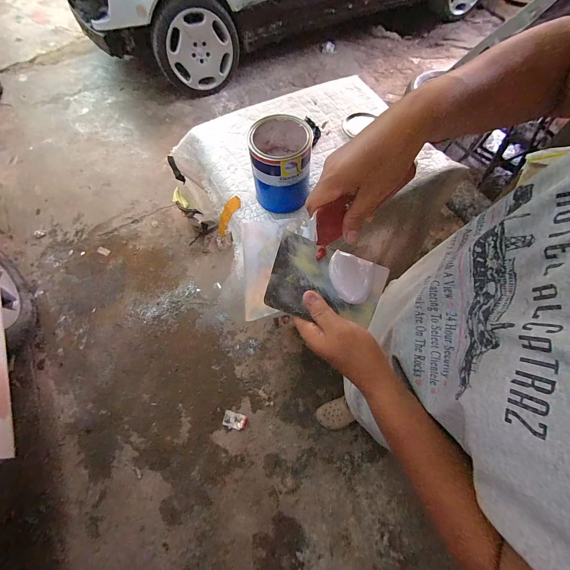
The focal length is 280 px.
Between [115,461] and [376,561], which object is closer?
[376,561]

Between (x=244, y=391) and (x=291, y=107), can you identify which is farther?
(x=244, y=391)

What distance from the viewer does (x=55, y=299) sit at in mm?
1611

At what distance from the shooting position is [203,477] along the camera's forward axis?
125.9 cm

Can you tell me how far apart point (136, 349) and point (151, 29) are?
232.1 centimetres

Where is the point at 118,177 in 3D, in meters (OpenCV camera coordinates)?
(-1.210, -0.779, 2.050)

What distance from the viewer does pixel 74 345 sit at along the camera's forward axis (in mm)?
1524

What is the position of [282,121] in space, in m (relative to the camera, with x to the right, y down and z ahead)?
(-0.007, -0.447, 0.775)

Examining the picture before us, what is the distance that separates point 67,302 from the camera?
5.339ft

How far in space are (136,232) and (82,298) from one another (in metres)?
0.500

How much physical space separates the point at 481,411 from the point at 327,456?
1259 mm

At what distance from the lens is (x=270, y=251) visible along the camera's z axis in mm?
381

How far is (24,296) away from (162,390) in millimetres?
924

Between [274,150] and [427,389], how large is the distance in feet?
2.506

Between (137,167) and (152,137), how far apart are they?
0.372 metres

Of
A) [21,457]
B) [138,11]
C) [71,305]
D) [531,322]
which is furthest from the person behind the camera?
[138,11]

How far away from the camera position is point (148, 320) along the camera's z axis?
1553mm

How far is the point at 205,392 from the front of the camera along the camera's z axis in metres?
1.396

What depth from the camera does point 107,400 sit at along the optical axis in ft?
4.592

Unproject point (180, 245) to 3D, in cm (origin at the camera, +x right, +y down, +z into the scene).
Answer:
(-64.7, -24.3, 175.0)

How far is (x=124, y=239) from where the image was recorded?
180.7 centimetres

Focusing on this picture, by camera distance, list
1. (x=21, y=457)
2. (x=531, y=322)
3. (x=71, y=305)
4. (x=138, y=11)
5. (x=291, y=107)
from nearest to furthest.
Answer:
(x=531, y=322)
(x=291, y=107)
(x=21, y=457)
(x=71, y=305)
(x=138, y=11)
